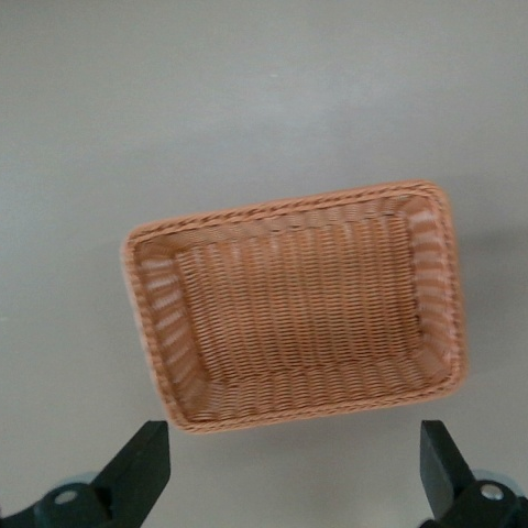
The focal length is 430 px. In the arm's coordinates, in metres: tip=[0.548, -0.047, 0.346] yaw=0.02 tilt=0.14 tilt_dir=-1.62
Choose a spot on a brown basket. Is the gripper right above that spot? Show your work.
Brown basket: pixel (310, 307)
Going straight down, the gripper lands at: (316, 254)
Offset right in the image ~ -0.007 m
Offset up in the image ~ -0.064 m
Image right, in the arm's axes = (cos(yaw), sin(yaw)) = (cos(0.02), sin(0.02)) = (1.000, 0.020)
Image up, in the arm's axes = (-sin(yaw), cos(yaw)) = (-0.020, 1.000)
Move = offset right * image right + offset up * image up = -0.007 * (1.000, 0.020) + (-0.064) * (-0.020, 1.000) = (-0.006, -0.064) m
Target = tip + move = (0.548, -0.047) + (-0.006, -0.064) = (0.542, -0.111) m
Length of the move = sqrt((-0.006)**2 + (-0.064)**2) = 0.064 m
Lined up (within 0.02 m)? 0.064 >= 0.02, so no
